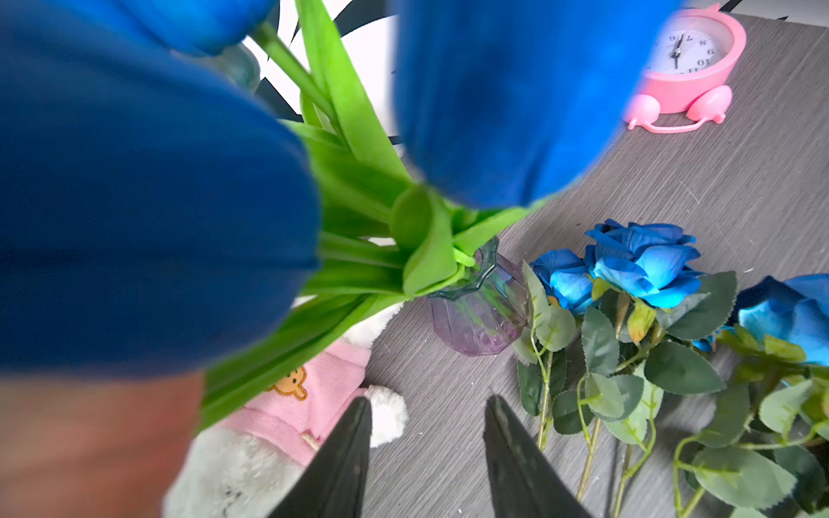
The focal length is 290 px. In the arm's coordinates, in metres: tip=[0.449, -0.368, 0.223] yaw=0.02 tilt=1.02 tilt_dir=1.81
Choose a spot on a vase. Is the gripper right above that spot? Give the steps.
Vase: at (496, 322)
Where the gripper would land: (495, 418)
Offset right in the image ≈ 0.016 m
Offset up in the image ≈ 0.064 m
Image right, in the arm's axes = (cos(yaw), sin(yaw)) = (cos(0.02), sin(0.02)) = (1.000, 0.020)
Image up, in the arm's axes = (-sin(yaw), cos(yaw)) = (-0.020, 1.000)
Move = offset right × image right + offset up × image up = 0.016 × (1.000, 0.020) + 0.064 × (-0.020, 1.000) = (0.015, 0.064) m
Goal = tip + move = (0.449, -0.368) + (0.015, 0.064) = (0.464, -0.304) m
Length of the move = √(0.015² + 0.064²) = 0.066 m
Lined up (within 0.02 m)? 0.066 ≥ 0.02, so no
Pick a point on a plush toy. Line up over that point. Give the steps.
Plush toy: at (248, 457)
Where the gripper would land: (495, 418)
Offset right in the image ≈ -0.185 m
Offset up in the image ≈ -0.025 m
Image right, in the arm's axes = (cos(yaw), sin(yaw)) = (cos(0.02), sin(0.02)) = (1.000, 0.020)
Image up, in the arm's axes = (-sin(yaw), cos(yaw)) = (-0.020, 1.000)
Move = offset right × image right + offset up × image up = -0.185 × (1.000, 0.020) + (-0.025) × (-0.020, 1.000) = (-0.184, -0.029) m
Goal = tip + move = (0.449, -0.368) + (-0.184, -0.029) = (0.265, -0.397) m
Length of the move = √((-0.184)² + (-0.029)²) = 0.186 m
Already lined up (within 0.02 m)? 0.186 ≥ 0.02, so no
